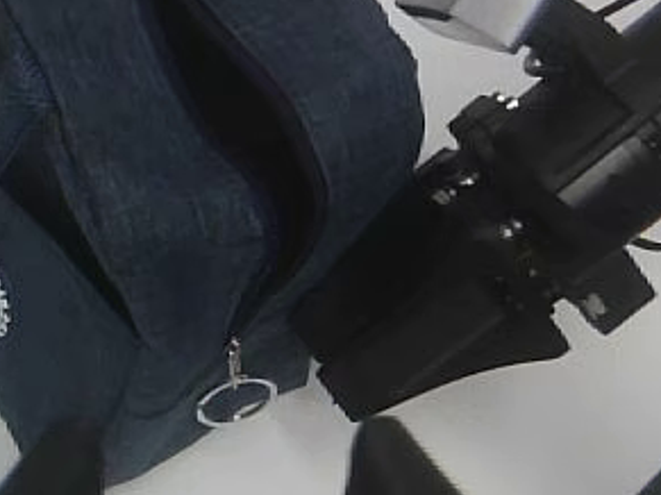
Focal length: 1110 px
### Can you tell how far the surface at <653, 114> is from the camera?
32.8 cm

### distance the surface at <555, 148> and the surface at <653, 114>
2.8 cm

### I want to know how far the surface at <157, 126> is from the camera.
27.6 cm

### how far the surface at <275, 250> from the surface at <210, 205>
2.8 cm

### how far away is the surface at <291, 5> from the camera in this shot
28.9 cm

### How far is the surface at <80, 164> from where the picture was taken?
26.6 cm

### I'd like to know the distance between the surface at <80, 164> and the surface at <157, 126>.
2.2 cm

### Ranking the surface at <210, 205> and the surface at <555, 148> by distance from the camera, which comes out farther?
The surface at <555, 148>

